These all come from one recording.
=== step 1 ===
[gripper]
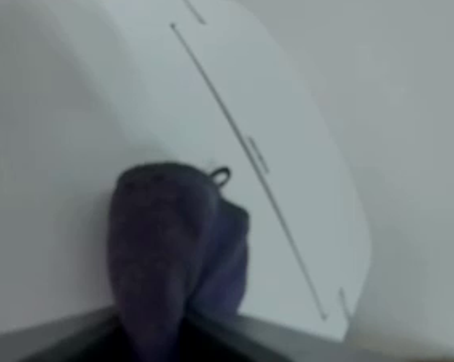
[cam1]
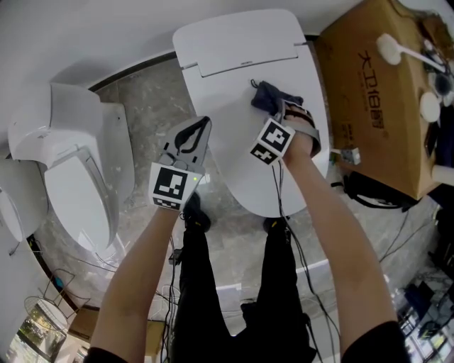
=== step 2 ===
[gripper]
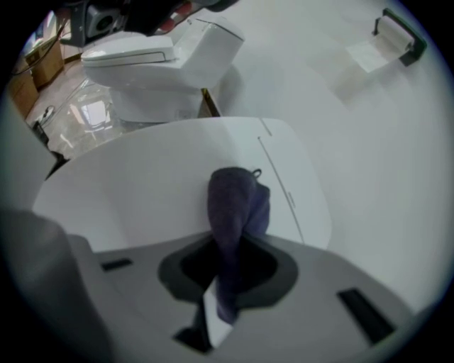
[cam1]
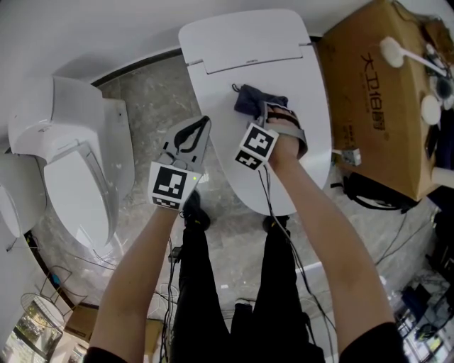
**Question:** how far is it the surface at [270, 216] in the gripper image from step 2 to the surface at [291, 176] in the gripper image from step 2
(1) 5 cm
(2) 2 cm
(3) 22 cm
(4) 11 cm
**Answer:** (4) 11 cm

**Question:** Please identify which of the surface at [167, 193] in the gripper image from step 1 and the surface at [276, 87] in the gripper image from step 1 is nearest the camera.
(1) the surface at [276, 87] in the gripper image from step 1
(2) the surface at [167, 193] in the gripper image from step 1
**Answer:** (2) the surface at [167, 193] in the gripper image from step 1

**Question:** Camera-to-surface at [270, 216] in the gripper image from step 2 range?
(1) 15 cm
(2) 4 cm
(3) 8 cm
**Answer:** (1) 15 cm

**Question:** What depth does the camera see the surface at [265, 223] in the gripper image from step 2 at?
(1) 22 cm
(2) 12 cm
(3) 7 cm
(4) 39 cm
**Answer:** (2) 12 cm

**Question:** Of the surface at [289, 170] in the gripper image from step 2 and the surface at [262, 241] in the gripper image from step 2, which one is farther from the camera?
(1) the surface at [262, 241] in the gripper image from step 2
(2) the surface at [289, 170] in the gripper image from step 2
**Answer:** (2) the surface at [289, 170] in the gripper image from step 2

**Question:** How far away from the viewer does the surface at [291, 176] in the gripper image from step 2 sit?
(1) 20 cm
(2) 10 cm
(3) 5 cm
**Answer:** (1) 20 cm

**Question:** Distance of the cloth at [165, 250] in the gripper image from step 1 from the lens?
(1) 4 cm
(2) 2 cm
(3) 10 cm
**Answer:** (3) 10 cm

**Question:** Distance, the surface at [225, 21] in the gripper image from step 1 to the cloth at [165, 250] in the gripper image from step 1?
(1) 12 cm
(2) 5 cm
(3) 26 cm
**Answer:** (3) 26 cm

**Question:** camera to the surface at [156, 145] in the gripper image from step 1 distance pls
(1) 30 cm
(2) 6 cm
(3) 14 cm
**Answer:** (3) 14 cm

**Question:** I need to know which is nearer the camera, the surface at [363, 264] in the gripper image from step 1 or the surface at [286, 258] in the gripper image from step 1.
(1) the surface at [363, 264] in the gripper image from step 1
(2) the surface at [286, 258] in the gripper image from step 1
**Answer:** (2) the surface at [286, 258] in the gripper image from step 1

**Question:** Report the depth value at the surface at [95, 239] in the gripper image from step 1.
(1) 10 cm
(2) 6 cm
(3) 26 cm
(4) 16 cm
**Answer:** (1) 10 cm

